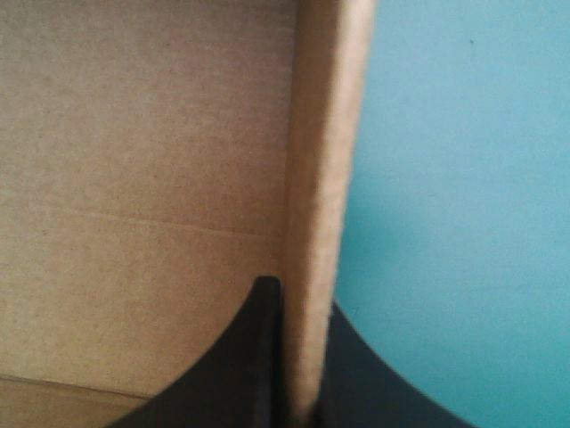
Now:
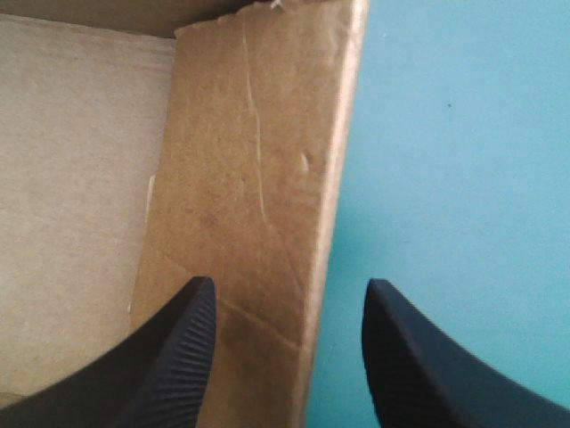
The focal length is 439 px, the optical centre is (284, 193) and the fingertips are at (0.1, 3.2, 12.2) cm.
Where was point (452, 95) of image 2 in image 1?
[475, 31]
